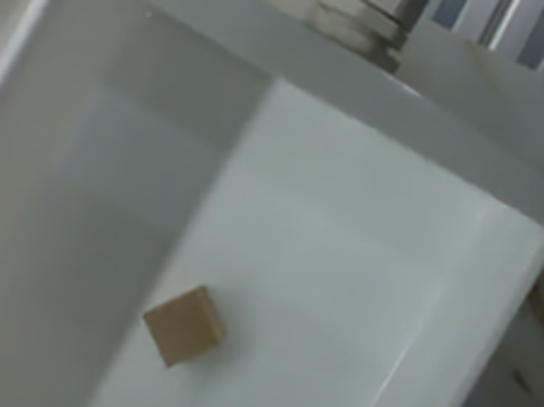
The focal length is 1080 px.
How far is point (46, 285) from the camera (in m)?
0.377
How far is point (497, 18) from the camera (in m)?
0.466
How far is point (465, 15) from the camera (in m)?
0.467
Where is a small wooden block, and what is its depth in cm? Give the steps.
Pixel: (184, 326)
Opposite edges: (156, 341), (215, 312)
Apparent span = √((215 - 156)² + (341 - 312)²) = 66 px
Actual span ≈ 2.2 cm
Depth = focal length × actual span / apparent span = 1080 × 2.2 / 66 = 36.0 cm
